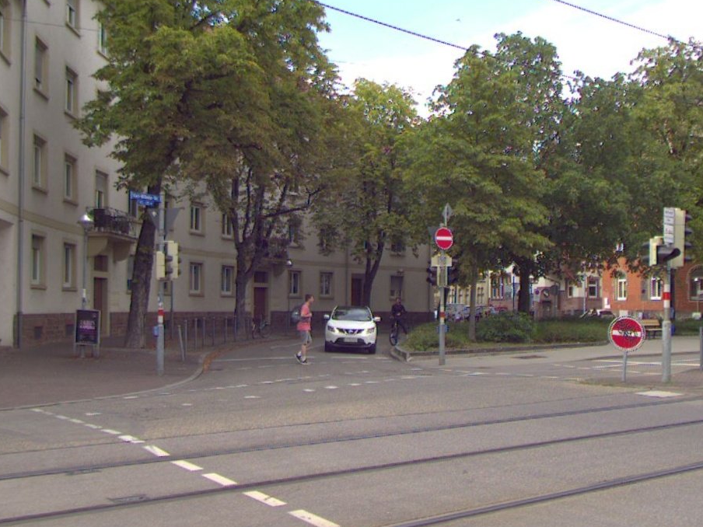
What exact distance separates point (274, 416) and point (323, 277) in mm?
40517

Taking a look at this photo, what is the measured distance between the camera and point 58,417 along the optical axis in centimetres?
1001

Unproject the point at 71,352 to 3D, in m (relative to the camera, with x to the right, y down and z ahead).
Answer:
(-7.48, 2.29, 19.96)

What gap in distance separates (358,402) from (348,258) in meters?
39.9

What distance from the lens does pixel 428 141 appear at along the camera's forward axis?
30.7 m

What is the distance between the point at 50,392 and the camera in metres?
13.4

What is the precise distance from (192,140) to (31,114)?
7.23 metres

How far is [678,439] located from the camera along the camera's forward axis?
8.62 metres

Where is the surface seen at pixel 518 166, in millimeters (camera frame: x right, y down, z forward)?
(6325, -3542, 29877)

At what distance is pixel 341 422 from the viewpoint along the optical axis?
372 inches

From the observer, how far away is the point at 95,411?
10493 mm

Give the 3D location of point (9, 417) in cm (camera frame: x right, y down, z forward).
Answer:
(-458, 199, 996)

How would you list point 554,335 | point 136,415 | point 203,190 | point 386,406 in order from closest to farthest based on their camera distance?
point 136,415
point 386,406
point 554,335
point 203,190

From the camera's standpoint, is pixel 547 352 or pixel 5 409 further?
pixel 547 352

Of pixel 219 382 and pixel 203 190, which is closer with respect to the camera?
pixel 219 382

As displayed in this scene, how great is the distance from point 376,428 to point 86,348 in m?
14.5

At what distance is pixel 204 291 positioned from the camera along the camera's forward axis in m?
39.9

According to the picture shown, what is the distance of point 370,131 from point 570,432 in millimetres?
35984

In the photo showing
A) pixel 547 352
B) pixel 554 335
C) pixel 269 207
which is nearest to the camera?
pixel 547 352

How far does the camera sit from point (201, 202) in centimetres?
3518

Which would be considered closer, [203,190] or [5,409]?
[5,409]

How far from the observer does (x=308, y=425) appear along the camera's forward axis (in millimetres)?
9131

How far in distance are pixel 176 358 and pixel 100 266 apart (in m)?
11.7
